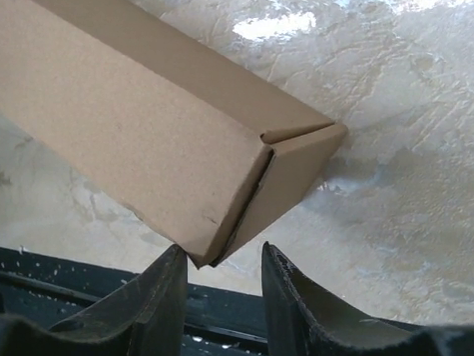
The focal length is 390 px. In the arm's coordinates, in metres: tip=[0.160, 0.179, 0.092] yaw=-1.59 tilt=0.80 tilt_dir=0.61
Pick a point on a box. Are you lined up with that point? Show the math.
Box: pixel (195, 143)
Spot straight below the gripper: (224, 252)
Offset right in the image ~ -0.003 m
Offset up in the image ~ 0.043 m
Image right, in the arm's axes = (cos(yaw), sin(yaw)) = (cos(-1.59), sin(-1.59)) = (-0.019, -1.000)
Image up, in the arm's axes = (-sin(yaw), cos(yaw)) = (1.000, -0.019)
Move = offset right * image right + offset up * image up = -0.003 * (-0.019, -1.000) + 0.043 * (1.000, -0.019) = (0.043, 0.002) m
Goal = tip + move = (0.160, 0.179) + (0.043, 0.002) = (0.203, 0.181) m
Distance to move = sqrt(0.043**2 + 0.002**2) = 0.043 m
Lined up (within 0.02 m)? 0.043 >= 0.02, so no
